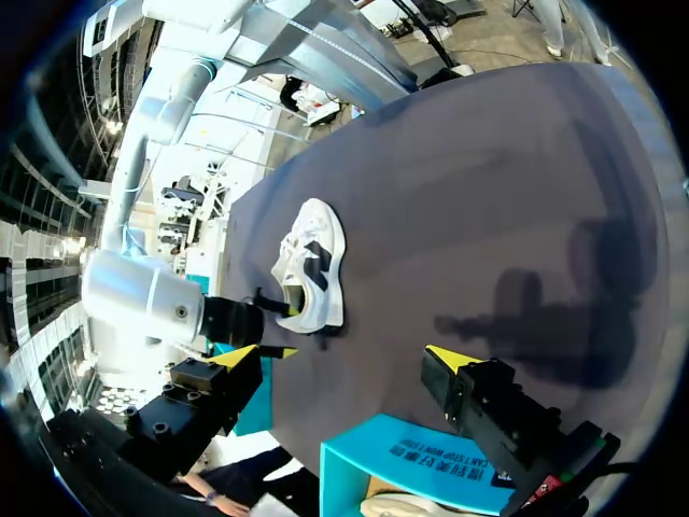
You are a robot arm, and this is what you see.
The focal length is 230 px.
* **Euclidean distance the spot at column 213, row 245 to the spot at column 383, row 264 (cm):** 184.2
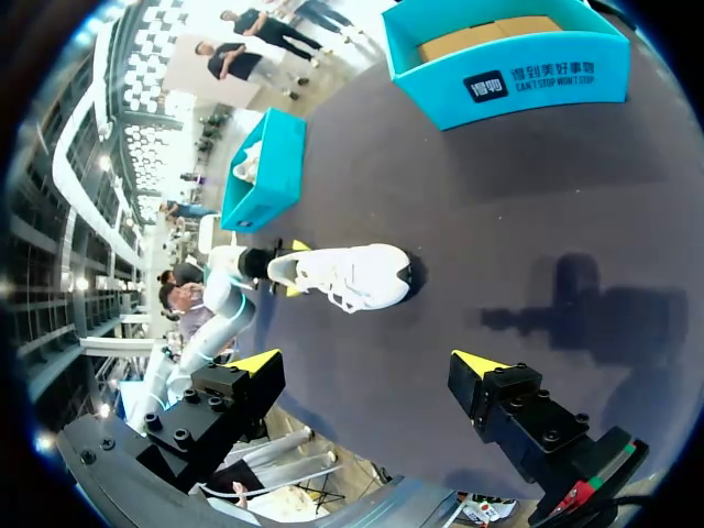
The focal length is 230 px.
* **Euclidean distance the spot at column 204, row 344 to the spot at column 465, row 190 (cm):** 78.3
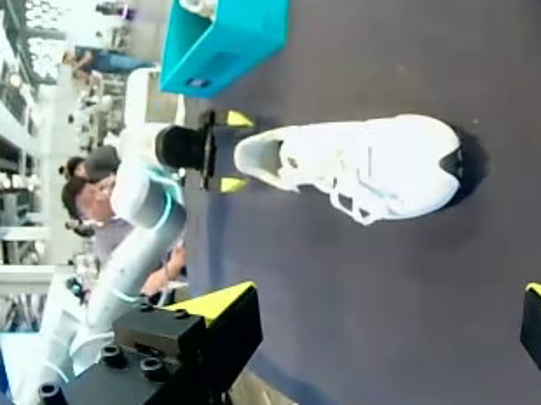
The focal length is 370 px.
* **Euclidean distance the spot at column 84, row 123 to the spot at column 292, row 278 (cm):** 833.3
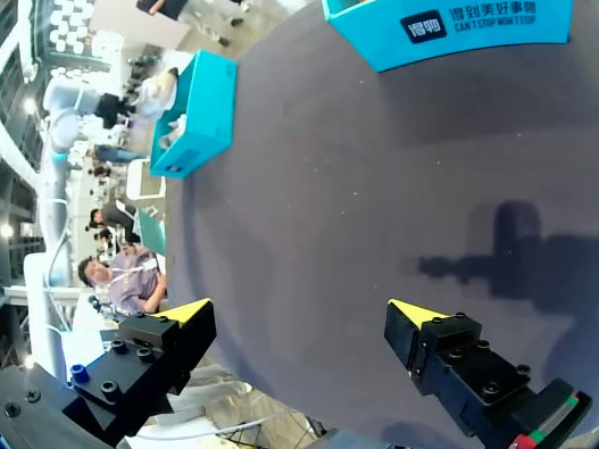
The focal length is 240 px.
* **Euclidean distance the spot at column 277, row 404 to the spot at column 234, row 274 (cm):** 172.0
